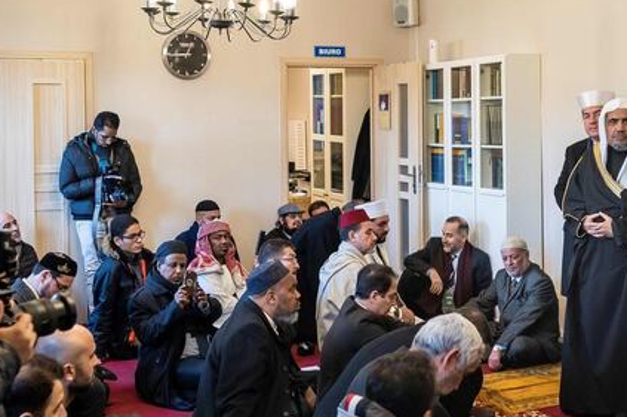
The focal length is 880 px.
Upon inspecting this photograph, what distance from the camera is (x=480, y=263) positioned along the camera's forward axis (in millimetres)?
6337

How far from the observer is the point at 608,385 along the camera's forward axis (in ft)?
15.4

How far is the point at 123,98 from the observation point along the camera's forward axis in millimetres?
7502

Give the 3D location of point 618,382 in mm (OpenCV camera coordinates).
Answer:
(1638, 931, 4670)

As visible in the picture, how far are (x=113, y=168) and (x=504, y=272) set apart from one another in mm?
3245

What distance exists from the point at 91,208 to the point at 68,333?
4.00 meters

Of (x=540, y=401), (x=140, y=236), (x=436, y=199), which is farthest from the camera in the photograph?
(x=436, y=199)

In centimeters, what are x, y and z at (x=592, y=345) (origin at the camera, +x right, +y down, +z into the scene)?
(153, 75, 480)

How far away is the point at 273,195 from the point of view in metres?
8.05

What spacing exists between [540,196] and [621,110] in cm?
190

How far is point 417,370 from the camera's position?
6.99 feet

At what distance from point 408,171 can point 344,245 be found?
309cm

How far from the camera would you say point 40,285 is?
425cm

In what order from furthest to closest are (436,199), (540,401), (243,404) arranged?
1. (436,199)
2. (540,401)
3. (243,404)

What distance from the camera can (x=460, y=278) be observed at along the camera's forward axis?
20.8ft

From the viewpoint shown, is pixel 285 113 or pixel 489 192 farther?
pixel 285 113

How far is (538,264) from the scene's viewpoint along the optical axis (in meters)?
6.32

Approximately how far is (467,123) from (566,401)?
2.87 m

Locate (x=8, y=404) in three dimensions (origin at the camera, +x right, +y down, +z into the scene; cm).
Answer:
(-80, 51, 236)

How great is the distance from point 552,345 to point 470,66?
7.95 feet

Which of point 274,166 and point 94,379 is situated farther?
point 274,166

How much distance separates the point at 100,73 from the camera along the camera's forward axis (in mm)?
7407

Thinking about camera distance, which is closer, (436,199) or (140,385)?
(140,385)
